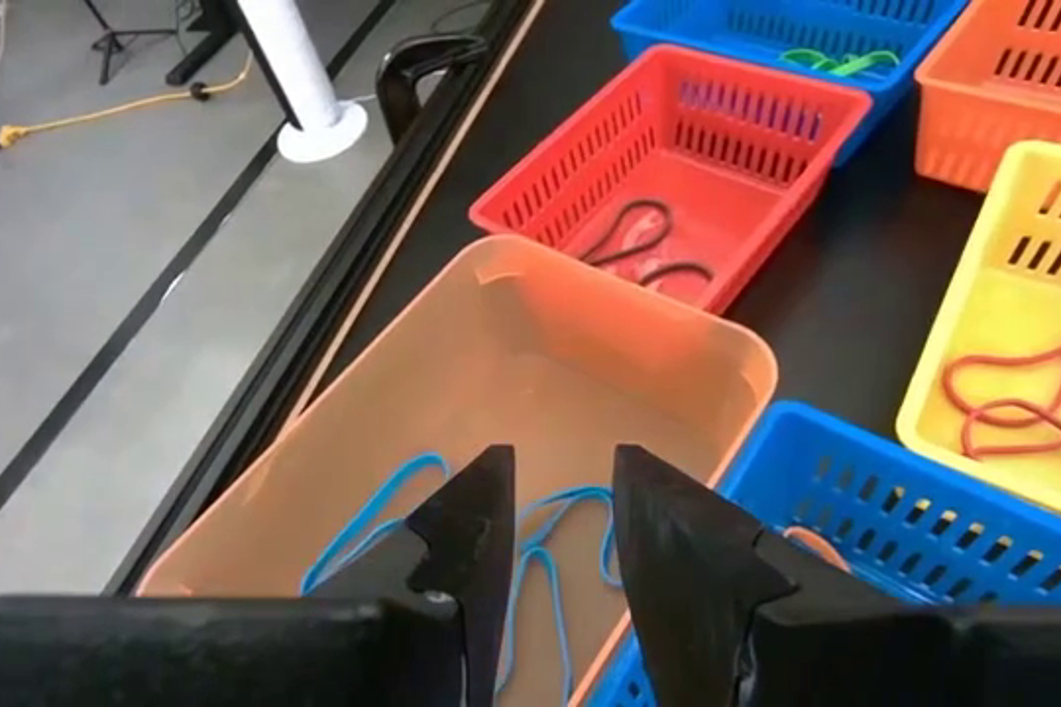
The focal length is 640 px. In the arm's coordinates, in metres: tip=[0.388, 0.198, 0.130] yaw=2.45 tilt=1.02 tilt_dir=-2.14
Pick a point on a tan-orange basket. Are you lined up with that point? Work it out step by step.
Tan-orange basket: at (525, 393)
Spot straight below the gripper: (622, 656)
Error right in the picture ≈ -0.031 m
Error up in the picture ≈ 0.108 m
Picture right, in the arm's axes = (cos(yaw), sin(yaw)) = (cos(2.45), sin(2.45)) = (-0.770, 0.638)
Picture up, in the arm's axes = (-sin(yaw), cos(yaw)) = (-0.638, -0.770)
Move = error right * picture right + error up * picture up = -0.031 * (-0.770, 0.638) + 0.108 * (-0.638, -0.770) = (-0.045, -0.103) m
Goal = tip + move = (0.388, 0.198) + (-0.045, -0.103) = (0.343, 0.095) m
Distance to move = sqrt((-0.045)^2 + (-0.103)^2) = 0.112 m
Lined up (within 0.02 m)? 0.112 >= 0.02, so no
